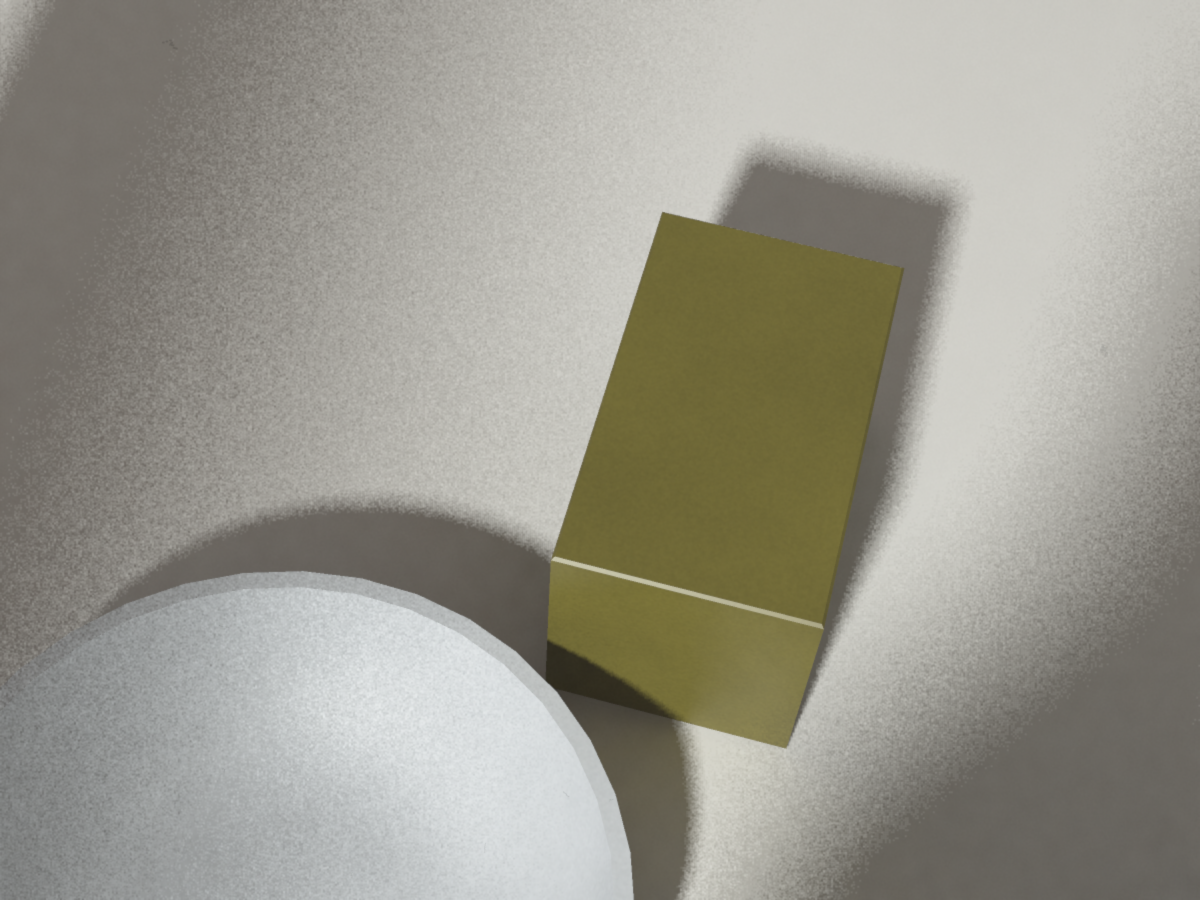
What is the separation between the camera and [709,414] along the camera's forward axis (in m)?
0.307

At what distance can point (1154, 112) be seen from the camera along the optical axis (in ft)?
1.345

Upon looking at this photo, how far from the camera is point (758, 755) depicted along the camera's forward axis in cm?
32.5

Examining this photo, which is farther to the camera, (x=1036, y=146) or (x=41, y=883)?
(x=1036, y=146)

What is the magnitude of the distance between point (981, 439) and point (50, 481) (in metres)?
0.175

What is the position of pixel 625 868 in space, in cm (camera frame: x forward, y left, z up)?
(28.7, -0.4, -6.4)

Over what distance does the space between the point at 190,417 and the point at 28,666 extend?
0.071 meters

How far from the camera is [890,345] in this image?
37.3 centimetres

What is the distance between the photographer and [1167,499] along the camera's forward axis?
357 mm

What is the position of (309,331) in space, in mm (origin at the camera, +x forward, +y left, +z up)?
(369, 57, 23)

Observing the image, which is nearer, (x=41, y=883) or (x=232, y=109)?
(x=41, y=883)

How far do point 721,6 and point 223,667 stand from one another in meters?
0.195

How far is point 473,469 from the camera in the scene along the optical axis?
353 millimetres

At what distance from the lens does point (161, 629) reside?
309mm

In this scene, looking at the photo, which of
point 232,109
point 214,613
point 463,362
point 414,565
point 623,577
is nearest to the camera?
point 623,577

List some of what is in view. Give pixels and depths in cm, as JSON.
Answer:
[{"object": "block", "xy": [720, 480], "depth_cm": 30.0}]

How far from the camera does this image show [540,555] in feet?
1.129

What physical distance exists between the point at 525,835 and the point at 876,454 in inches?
4.13
